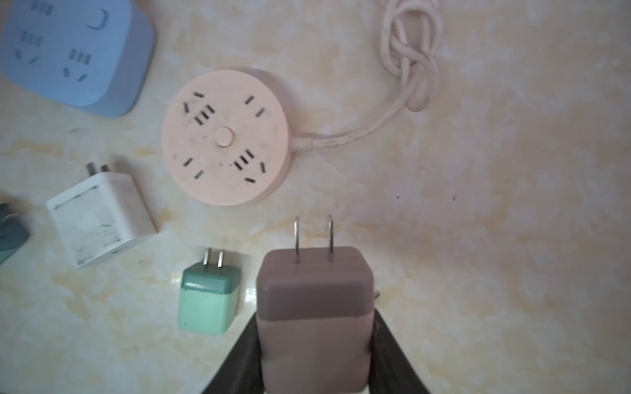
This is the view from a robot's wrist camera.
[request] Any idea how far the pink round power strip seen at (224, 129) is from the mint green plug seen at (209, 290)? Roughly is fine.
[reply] Approx. 12 cm
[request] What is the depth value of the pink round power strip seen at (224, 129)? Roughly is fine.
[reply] Approx. 17 cm
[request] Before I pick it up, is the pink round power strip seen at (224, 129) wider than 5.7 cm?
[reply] Yes
